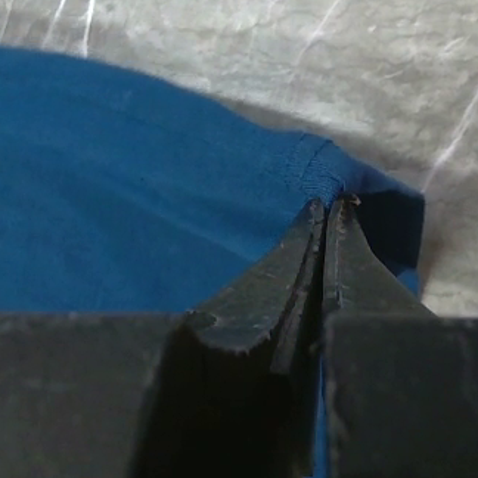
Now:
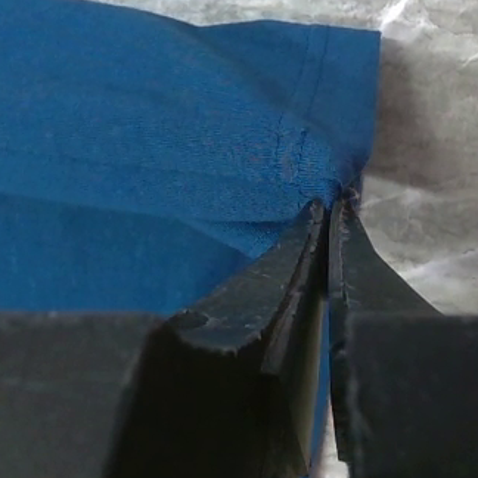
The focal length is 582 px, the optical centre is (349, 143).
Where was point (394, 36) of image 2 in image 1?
[446, 175]
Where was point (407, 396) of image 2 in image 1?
on the gripper
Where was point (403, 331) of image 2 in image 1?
on the gripper
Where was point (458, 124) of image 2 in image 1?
out of view
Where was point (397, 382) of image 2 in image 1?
on the gripper
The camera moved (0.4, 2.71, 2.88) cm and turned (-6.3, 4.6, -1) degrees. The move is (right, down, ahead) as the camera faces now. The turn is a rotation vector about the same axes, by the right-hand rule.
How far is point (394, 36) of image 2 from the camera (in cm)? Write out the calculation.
Same point in image 1: (446, 175)
Lens distortion: small
With the camera's turn undone = (446, 175) rotated by (6.3, -4.6, 1) degrees = (398, 112)
Shift in y = 112 - 36 = 76 px
Pixels from centre = 112 - 143 = -31 px
Depth = (focal length * move down - pixels from centre * move ahead) / shift = (582 * 2.71 - (-31) * 2.88) / 76 = (1577.22 - (-89.28)) / 76 = 1666.5 / 76 = 21.9 cm
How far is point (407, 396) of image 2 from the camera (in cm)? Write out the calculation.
Same point in image 1: it moves with the camera, so can't triangulate
Depth ~ 3.1 cm
